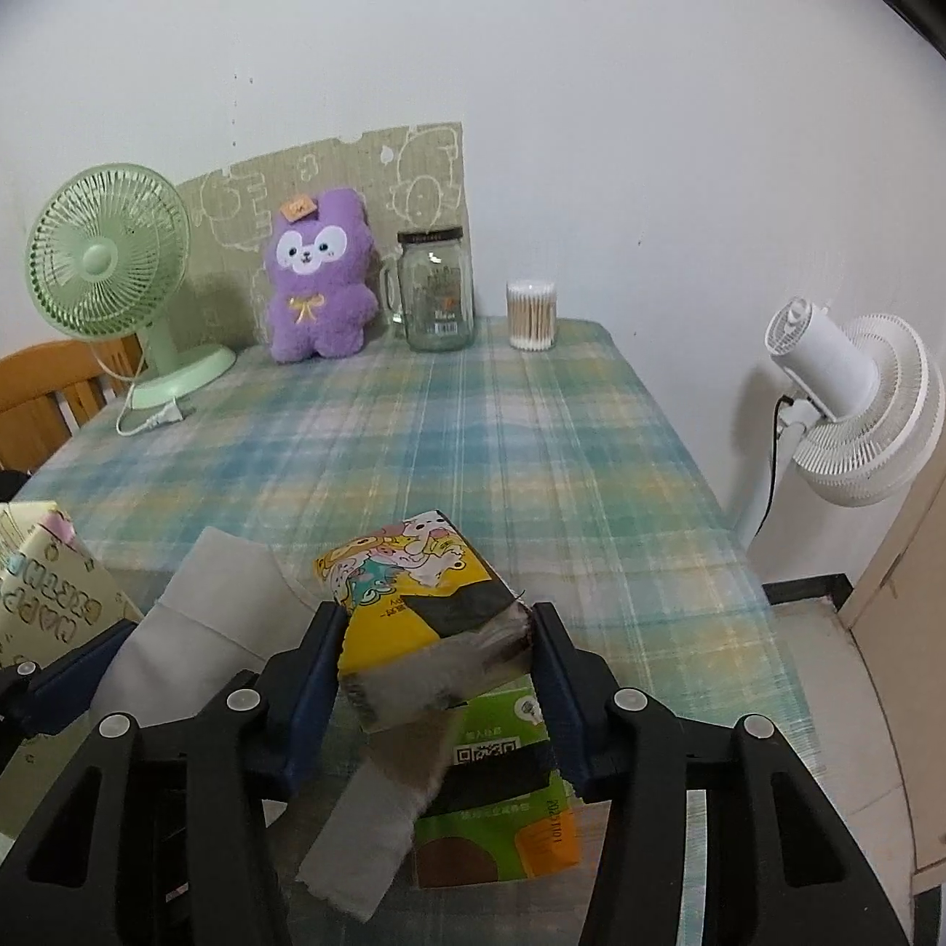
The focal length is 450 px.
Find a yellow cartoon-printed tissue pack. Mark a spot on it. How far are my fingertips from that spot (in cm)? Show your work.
Where the fingertips would meet: at (439, 624), depth ≈ 12.9 cm
Yellow cartoon-printed tissue pack: at (437, 632), depth ≈ 9.9 cm
Ahead = object depth − fingertip depth = 9.9 − 12.9 = -3.0 cm
Right of the fingertips ≈ -0.1 cm
Down from the fingertips ≈ -0.7 cm
Total distance = √(ahead² + right² + down²) = √((-3.0)² + (-0.1)² + (-0.7)²) = 3.1 cm
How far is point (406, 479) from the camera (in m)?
0.305
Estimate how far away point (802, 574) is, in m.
0.844
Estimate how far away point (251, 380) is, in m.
0.491
